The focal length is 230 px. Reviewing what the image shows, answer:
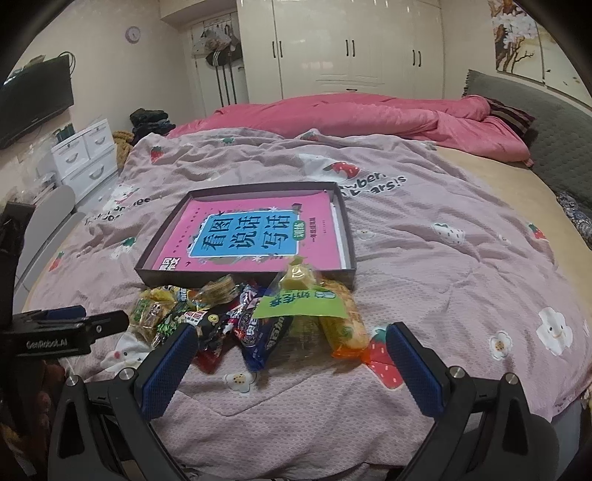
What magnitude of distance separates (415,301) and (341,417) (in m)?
0.147

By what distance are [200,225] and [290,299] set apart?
26.3cm

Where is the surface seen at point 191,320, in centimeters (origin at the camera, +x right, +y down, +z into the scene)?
(-10.2, 6.2, 20.7)

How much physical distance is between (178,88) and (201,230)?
3111 millimetres

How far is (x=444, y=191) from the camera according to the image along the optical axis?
382mm

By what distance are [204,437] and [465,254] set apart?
40.5cm

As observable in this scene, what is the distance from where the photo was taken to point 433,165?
0.456m

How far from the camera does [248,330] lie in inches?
8.12

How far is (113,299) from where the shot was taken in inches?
10.27

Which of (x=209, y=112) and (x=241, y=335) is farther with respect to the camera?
(x=209, y=112)

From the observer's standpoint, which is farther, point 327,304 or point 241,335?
point 241,335

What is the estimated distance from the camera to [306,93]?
81.53 inches

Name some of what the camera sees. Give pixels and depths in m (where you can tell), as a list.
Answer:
- rumpled red quilt (370, 118): 0.690 m
- dark shallow box (347, 236): 0.305 m
- pink book (258, 236): 0.342 m
- TV (33, 103)
- blue packet (266, 329): 0.190 m
- green label (303, 303): 0.186 m

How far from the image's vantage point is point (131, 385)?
0.057m

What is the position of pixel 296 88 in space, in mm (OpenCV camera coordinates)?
(42, -1914, 2039)

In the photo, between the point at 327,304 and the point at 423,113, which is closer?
the point at 327,304

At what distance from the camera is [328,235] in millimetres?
334

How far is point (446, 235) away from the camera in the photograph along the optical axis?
11.48 inches
